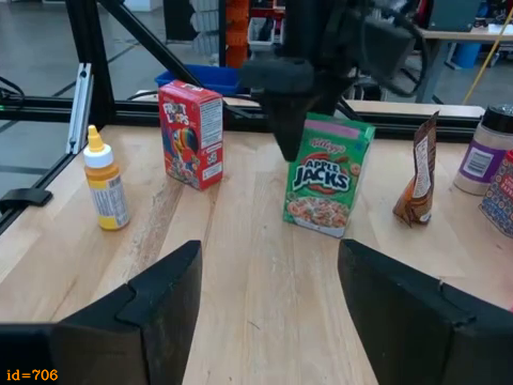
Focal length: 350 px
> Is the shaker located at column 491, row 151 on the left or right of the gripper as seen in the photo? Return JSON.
{"result": "right"}
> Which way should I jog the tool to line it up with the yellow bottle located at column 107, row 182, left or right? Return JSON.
{"result": "left"}
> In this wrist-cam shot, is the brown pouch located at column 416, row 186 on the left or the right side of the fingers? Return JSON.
{"result": "right"}
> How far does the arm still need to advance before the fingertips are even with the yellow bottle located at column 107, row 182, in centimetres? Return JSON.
{"result_cm": 24.3}
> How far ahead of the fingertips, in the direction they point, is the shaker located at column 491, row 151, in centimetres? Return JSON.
{"result_cm": 32.0}
